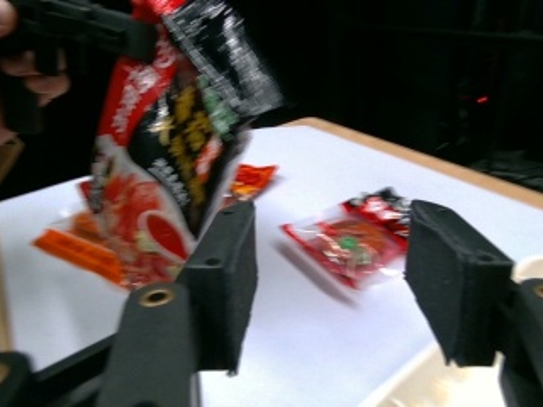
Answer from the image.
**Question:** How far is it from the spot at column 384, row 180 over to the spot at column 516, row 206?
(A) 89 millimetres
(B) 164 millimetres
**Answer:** (B) 164 millimetres

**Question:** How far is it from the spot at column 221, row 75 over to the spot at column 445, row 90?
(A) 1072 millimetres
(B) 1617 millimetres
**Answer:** (B) 1617 millimetres

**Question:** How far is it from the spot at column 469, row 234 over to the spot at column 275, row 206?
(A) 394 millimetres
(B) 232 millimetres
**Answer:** (A) 394 millimetres

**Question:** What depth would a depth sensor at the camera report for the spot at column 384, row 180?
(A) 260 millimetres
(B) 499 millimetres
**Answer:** (B) 499 millimetres

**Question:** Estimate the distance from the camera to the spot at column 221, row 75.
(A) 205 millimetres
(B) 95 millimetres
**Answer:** (A) 205 millimetres

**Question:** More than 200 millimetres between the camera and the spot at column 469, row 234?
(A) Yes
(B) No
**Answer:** (B) No

